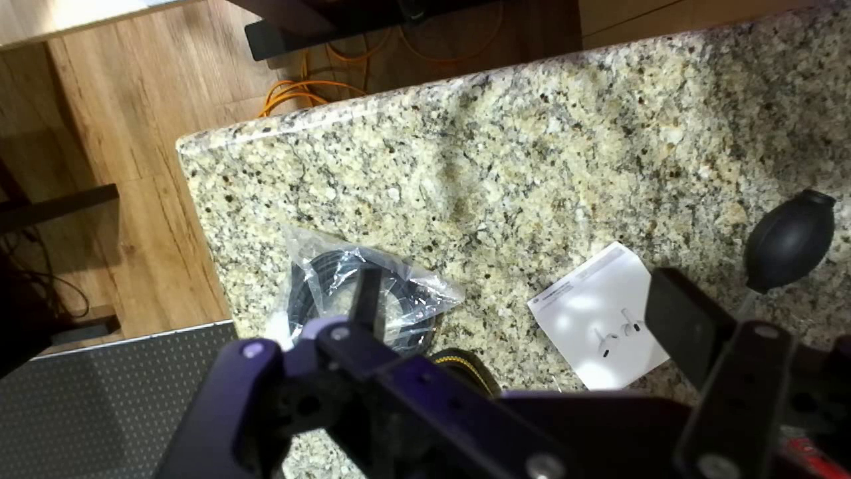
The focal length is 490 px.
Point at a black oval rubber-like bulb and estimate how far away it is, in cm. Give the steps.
Pixel: (791, 241)
Endpoints: (770, 211), (809, 271)
Span in the image = √((809 − 770)² + (271 − 211)²) = 72 px
Real span ≈ 5.7 cm
Depth = focal length × real span ÷ span in the image = 490 × 5.7 ÷ 72 = 38.8 cm
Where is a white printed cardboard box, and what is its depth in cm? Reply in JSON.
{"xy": [578, 313], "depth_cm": 41.3}
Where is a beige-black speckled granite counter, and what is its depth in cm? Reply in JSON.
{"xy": [505, 179], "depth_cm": 42.8}
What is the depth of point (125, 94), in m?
1.241
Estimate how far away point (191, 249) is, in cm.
136.3
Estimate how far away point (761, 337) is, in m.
0.114
